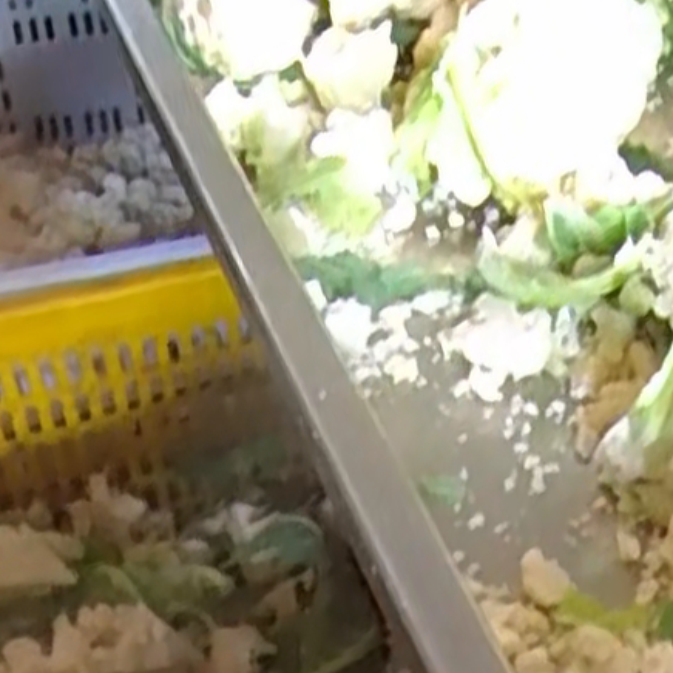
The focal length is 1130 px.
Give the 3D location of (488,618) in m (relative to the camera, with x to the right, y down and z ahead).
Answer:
(0.049, 0.090, 0.355)

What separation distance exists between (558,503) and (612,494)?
0.066 feet

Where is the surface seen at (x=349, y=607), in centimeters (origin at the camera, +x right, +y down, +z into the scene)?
(0.9, 18.2, 74.9)

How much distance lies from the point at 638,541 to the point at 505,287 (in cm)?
12.3

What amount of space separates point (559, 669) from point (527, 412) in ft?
0.380

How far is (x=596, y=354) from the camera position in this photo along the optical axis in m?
0.447

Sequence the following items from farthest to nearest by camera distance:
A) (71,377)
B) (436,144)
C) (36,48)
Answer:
1. (36,48)
2. (71,377)
3. (436,144)

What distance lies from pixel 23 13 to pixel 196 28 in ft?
1.943

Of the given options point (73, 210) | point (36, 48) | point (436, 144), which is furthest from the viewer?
point (36, 48)

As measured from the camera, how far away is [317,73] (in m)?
0.551

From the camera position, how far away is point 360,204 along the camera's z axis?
19.11 inches

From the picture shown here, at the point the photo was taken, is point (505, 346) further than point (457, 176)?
No

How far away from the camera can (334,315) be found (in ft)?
1.491

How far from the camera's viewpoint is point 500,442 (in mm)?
423

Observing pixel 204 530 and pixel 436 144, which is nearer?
pixel 436 144

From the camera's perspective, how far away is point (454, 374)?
448 mm

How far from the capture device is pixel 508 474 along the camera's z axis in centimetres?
41.1

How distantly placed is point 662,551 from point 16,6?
0.866 meters

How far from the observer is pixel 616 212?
1.531 ft

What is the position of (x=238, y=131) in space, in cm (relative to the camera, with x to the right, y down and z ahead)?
(-4.5, -9.4, 53.8)

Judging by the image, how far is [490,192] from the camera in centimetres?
51.3

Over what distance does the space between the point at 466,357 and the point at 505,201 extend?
9.2 cm

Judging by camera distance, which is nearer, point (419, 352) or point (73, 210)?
point (419, 352)
